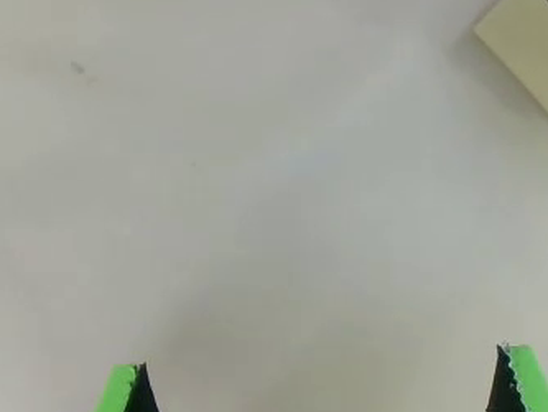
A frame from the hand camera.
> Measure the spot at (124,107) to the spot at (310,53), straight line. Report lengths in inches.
approximately 4.5in
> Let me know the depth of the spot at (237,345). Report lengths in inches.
approximately 13.4in
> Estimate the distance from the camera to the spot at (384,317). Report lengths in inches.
approximately 13.3in
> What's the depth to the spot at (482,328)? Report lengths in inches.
approximately 13.3in
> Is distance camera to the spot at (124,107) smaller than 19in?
yep
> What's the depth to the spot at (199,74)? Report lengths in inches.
approximately 13.5in
